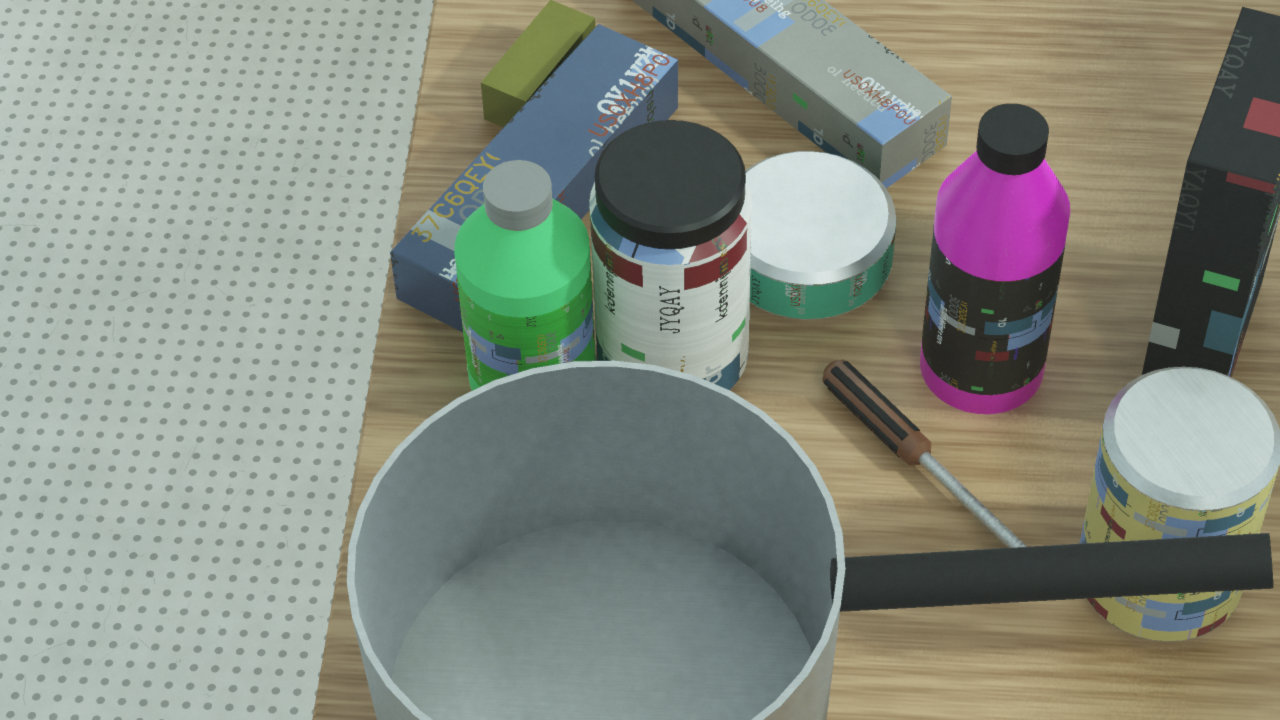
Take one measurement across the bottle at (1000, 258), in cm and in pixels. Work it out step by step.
Actual span ~ 5.7 cm
Endpoints: (931, 248), (1060, 268)
Apparent span = sqrt((1060 - 931)**2 + (268 - 248)**2) = 131 px
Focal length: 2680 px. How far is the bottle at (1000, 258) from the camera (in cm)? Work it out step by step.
Distance from the camera = focal length * actual span / apparent span = 2680 * 5.7 / 131 = 116.6 cm
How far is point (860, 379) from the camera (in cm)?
125.6
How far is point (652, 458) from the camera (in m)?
1.183
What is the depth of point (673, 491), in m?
1.196
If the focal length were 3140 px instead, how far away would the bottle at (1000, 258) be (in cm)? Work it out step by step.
Distance from the camera = focal length * actual span / apparent span = 3140 * 5.7 / 131 = 136.6 cm
